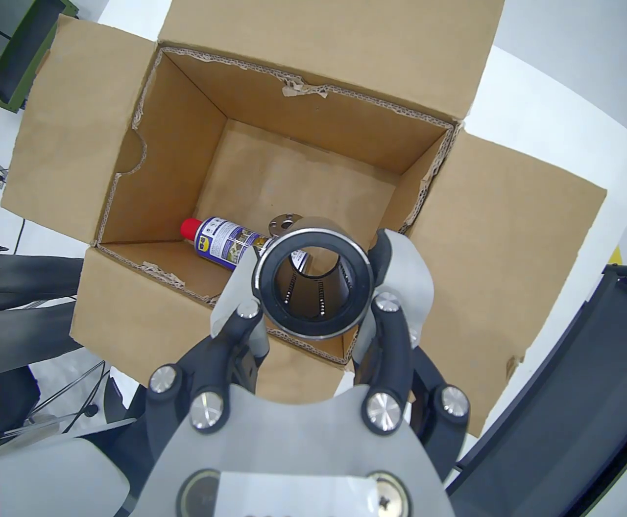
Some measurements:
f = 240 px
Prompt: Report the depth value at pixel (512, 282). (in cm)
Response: 17.6 cm

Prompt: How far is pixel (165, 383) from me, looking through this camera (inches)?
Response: 2.7 in

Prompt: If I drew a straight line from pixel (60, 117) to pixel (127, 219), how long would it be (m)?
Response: 0.124 m

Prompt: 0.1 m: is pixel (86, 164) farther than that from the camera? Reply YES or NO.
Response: YES

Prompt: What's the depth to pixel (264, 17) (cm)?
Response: 19.9 cm

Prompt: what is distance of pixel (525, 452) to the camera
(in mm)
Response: 500 mm

